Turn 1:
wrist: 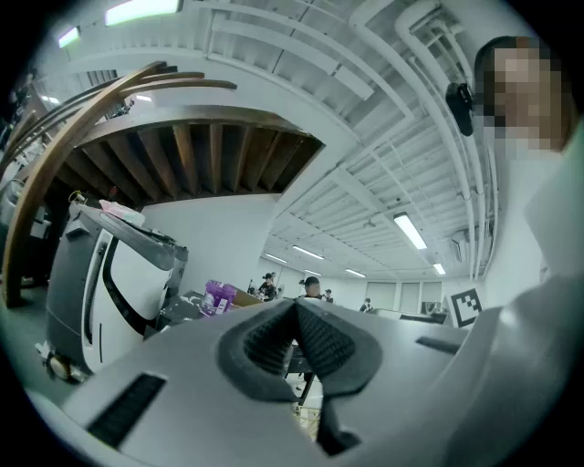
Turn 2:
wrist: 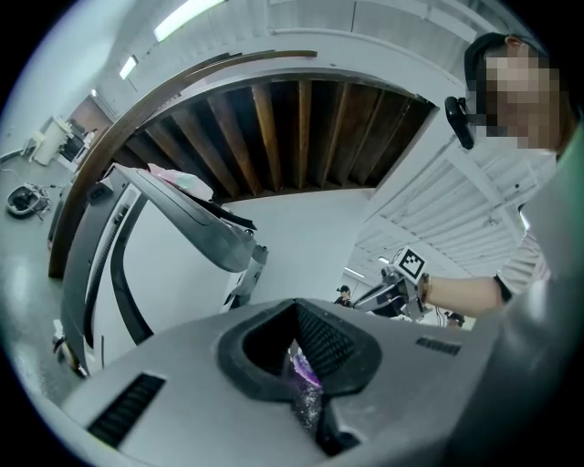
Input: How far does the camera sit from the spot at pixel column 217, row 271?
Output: about 0.32 meters
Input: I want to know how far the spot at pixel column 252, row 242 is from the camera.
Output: about 0.52 meters
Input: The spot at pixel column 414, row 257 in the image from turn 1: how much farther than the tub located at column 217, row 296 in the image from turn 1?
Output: about 2.41 meters
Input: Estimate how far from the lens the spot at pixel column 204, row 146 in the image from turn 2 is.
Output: about 0.92 meters
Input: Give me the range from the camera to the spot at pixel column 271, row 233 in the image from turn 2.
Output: about 1.57 meters
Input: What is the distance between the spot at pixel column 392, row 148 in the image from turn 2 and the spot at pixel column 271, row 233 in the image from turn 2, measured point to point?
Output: about 1.63 meters
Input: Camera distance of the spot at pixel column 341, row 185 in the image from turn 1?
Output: about 1.65 meters
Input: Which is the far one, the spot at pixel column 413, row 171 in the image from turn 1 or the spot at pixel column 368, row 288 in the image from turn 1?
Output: the spot at pixel column 368, row 288 in the image from turn 1
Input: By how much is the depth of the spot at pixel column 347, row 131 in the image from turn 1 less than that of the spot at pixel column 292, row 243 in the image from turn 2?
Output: 0.57 meters
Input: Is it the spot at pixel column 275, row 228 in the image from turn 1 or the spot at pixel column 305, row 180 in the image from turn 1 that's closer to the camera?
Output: the spot at pixel column 305, row 180 in the image from turn 1
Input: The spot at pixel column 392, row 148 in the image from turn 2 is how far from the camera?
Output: about 1.11 meters
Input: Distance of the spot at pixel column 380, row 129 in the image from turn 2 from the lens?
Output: about 0.93 meters
